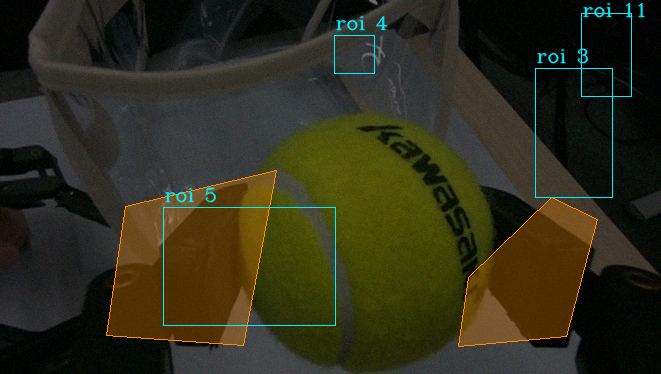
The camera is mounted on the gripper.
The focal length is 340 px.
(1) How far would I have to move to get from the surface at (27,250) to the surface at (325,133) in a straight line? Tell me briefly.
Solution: That's roughly 35.0 cm.
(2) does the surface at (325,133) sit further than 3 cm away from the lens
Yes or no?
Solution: Yes.
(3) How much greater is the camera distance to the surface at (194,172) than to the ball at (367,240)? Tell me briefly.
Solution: I'd say 29.0 cm.
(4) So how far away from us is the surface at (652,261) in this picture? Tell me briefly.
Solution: Roughly 105.5 cm from the viewpoint.
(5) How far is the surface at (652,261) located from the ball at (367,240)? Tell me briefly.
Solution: About 143.6 cm.
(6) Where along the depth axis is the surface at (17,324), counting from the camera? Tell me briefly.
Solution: It's roughly 26.0 cm from the lens.
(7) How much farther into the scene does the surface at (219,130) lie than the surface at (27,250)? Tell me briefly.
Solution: 8.3 cm, approximately.
